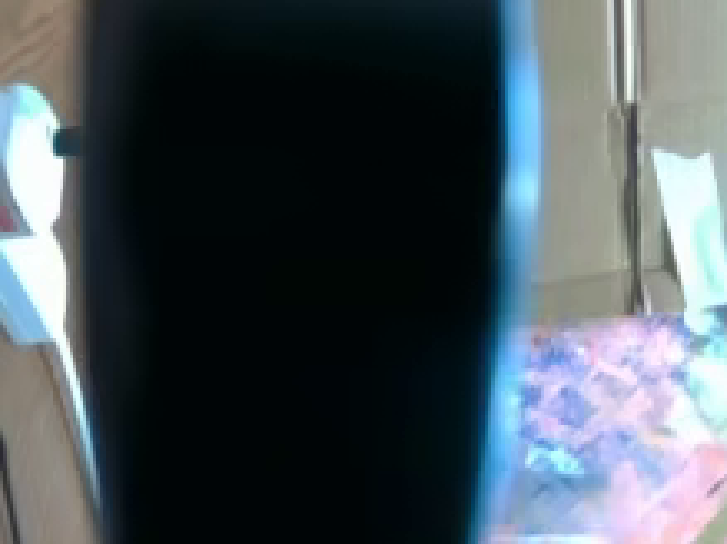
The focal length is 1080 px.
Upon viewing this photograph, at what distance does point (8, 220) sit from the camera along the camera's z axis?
1.515 ft

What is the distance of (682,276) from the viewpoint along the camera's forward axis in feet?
3.546

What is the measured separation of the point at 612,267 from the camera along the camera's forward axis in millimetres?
1068

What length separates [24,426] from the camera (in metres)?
0.564

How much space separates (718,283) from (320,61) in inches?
43.28

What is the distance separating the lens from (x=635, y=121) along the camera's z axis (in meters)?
0.991

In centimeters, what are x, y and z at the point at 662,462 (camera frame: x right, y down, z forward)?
(31.9, 20.4, 120.8)

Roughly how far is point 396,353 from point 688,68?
3.221ft

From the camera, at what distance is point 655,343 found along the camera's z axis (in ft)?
3.689

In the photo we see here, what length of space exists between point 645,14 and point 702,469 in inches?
20.82

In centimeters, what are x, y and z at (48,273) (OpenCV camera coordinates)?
(-16.5, 0.1, 55.2)

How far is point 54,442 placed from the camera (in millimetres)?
611

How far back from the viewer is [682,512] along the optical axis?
1.250 metres

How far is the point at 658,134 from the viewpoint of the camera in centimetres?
100.0

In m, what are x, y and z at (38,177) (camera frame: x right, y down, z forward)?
(-0.146, -0.043, 0.471)
